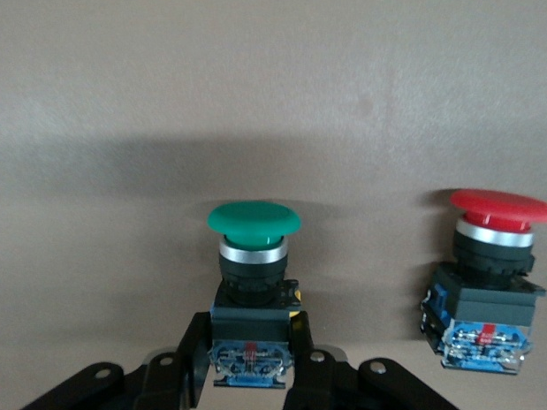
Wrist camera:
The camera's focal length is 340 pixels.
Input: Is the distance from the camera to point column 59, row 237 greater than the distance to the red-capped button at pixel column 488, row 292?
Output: Yes.
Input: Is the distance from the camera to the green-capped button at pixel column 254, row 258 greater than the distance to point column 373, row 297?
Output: No.
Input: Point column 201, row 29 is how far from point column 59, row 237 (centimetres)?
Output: About 12.5 cm.
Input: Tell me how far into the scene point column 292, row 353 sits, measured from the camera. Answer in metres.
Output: About 0.143 m.
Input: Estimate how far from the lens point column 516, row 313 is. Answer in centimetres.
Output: About 14.2 cm.
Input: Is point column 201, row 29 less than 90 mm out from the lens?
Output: No.
